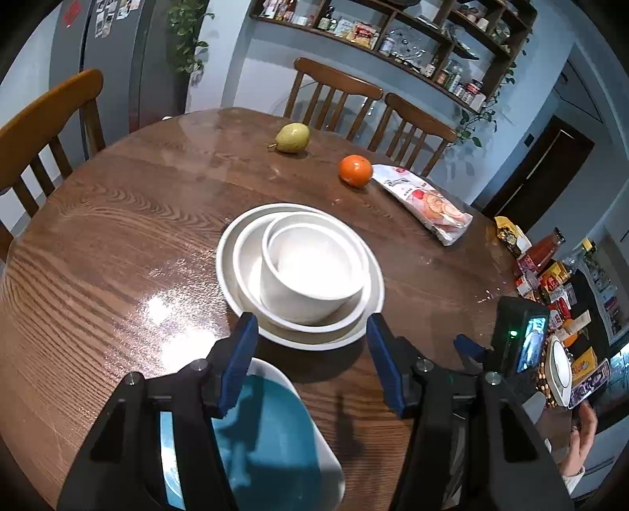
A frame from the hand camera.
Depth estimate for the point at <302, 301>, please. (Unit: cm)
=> Approx. 15.7 cm.
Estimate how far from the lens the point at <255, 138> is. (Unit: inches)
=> Approx. 16.3 in.
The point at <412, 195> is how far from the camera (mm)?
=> Approx. 409 mm.
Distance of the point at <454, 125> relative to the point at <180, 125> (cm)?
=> Approx. 140.7 cm.
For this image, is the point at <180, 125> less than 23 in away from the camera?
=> Yes.
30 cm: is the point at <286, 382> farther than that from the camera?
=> No.
